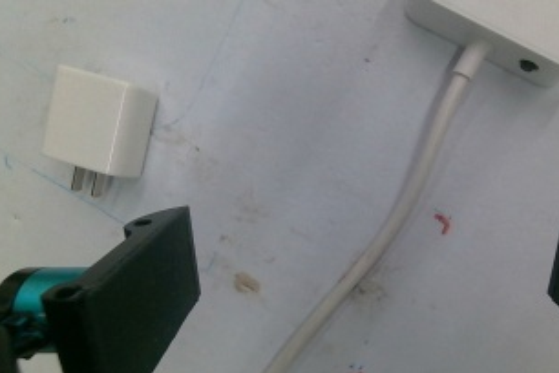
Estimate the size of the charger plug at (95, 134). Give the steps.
Physical span ≈ 4.8 cm
Edge pixels: (87, 168), (110, 78)
Apparent span = √((110 − 87)² + (168 − 78)²) = 93 px
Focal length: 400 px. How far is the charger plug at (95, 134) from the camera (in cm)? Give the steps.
Depth = focal length × physical span ÷ apparent span = 400 × 4.8 ÷ 93 = 20.6 cm
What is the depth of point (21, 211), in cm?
24.0
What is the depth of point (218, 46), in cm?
21.6
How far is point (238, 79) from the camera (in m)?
0.216
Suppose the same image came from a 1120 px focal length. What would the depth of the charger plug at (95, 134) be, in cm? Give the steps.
Depth = focal length × physical span ÷ apparent span = 1120 × 4.8 ÷ 93 = 57.8 cm
